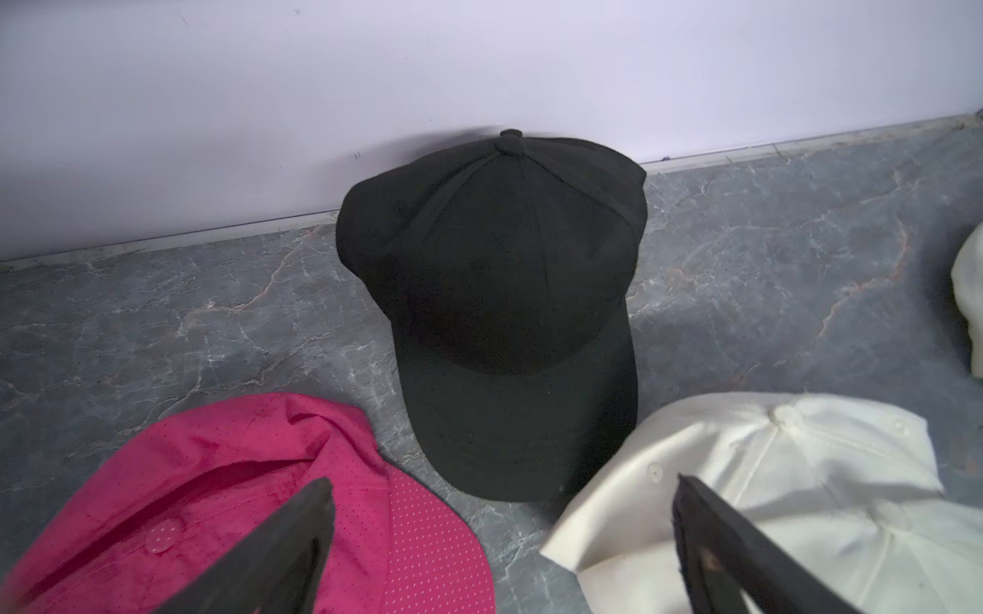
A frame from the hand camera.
Query: L/R offset to the brim located at column 516, row 438 from the tips?
Result: Right 1.5 cm
Query: What three-part shift, in the hand's frame, reaches the black cap located at column 489, row 239?
Result: Left 0.3 cm; up 3.2 cm; forward 11.8 cm
